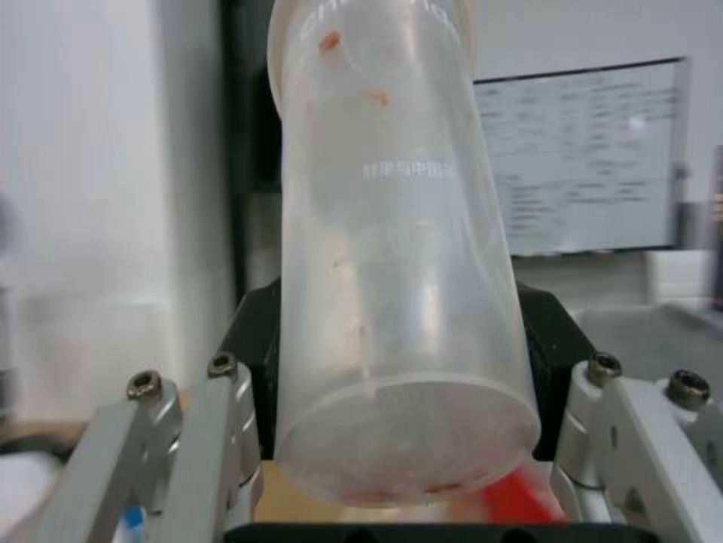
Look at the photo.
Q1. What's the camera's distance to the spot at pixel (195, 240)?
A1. About 0.853 m.

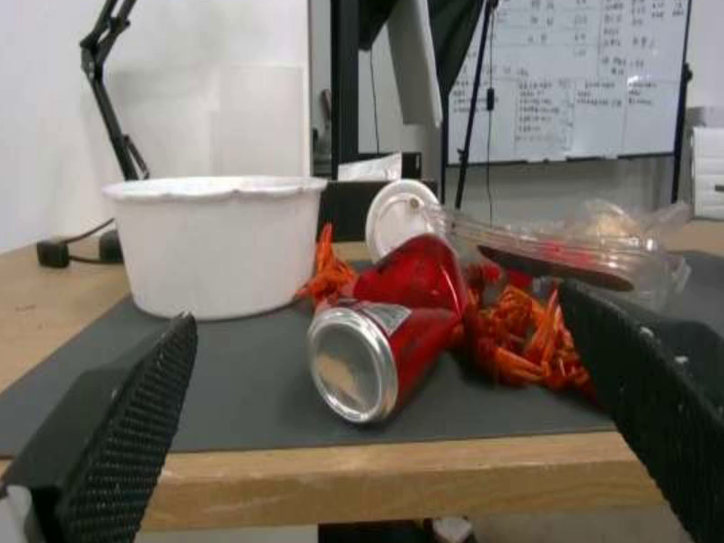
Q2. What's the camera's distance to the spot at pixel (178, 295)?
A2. About 0.388 m.

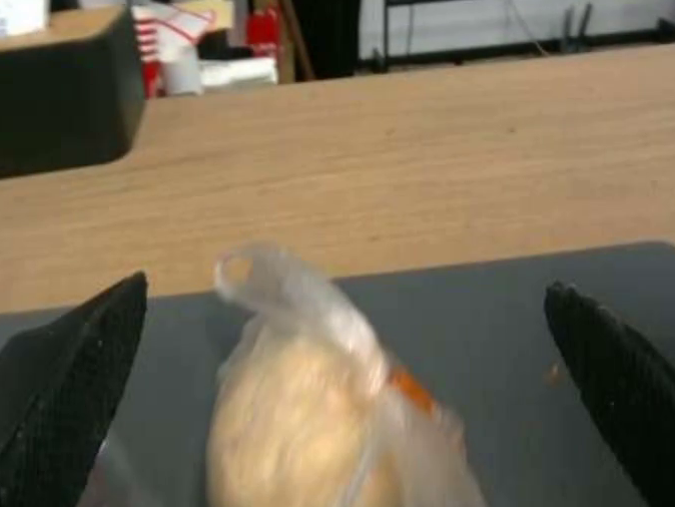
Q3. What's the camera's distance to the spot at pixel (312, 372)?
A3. About 0.168 m.

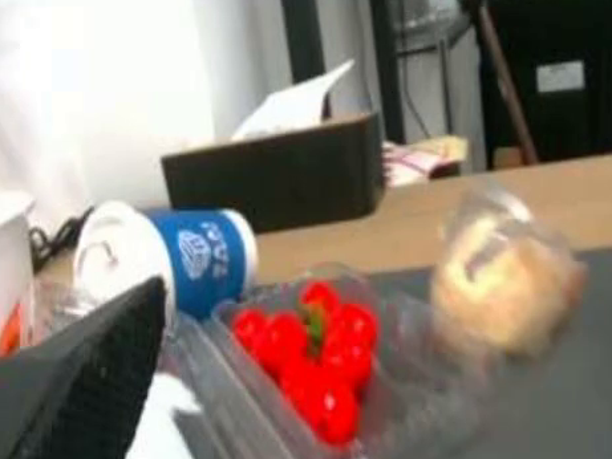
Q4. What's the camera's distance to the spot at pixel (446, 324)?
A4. About 0.365 m.

